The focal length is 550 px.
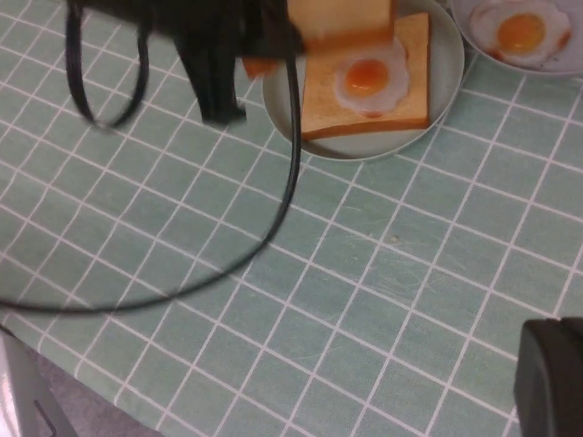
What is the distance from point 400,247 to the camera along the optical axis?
459 millimetres

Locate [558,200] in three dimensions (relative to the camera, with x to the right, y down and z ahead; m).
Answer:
(0.215, -0.015, 0.430)

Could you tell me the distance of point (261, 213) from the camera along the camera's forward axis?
51.6 centimetres

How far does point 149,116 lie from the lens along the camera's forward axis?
1.977 ft

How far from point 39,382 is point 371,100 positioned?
0.436 metres

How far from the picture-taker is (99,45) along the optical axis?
0.666 m

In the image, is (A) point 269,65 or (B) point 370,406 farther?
(B) point 370,406

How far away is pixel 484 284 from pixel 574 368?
35.5 centimetres

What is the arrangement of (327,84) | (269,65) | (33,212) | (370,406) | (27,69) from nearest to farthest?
(269,65), (370,406), (327,84), (33,212), (27,69)

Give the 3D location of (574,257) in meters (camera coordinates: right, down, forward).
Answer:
(0.218, 0.030, 0.410)

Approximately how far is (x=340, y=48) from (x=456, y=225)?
6.76 inches

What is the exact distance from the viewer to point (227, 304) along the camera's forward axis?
49.3 centimetres

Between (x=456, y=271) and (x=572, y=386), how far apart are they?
36.3 centimetres

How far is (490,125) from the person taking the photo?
47.3 cm

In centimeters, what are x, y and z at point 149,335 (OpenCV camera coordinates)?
(-12.7, 10.5, 50.8)

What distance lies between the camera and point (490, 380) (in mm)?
398

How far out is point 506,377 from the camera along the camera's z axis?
0.395 m

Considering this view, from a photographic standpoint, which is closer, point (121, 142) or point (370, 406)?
point (370, 406)

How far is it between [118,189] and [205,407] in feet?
0.795

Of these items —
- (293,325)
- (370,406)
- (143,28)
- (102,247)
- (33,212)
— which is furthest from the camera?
(33,212)

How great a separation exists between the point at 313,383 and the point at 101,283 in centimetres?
23.4

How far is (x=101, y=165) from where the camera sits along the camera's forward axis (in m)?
0.598

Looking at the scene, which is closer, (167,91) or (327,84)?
(327,84)
